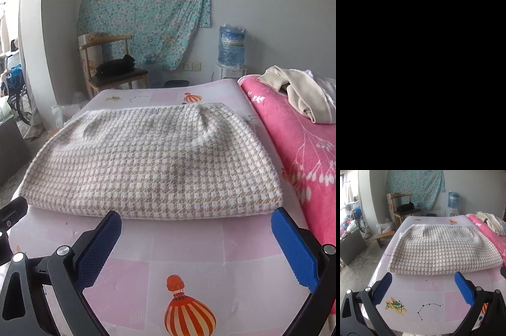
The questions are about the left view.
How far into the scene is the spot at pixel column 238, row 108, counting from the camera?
0.47 meters.
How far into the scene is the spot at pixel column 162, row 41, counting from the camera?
1.51 meters.
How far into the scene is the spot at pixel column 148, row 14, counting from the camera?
1.32 meters.
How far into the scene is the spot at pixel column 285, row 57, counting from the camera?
1.43 meters.
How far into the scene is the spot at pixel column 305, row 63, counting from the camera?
1.41 meters.
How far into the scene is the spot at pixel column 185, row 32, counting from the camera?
1.43 meters.
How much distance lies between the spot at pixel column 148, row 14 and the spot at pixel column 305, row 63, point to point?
1.78 meters.
